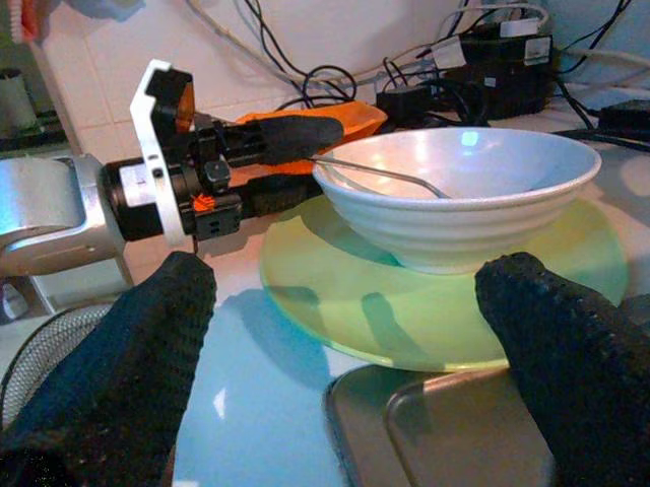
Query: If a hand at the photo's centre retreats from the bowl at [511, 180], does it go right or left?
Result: left
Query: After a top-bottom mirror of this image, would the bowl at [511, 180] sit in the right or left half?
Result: right
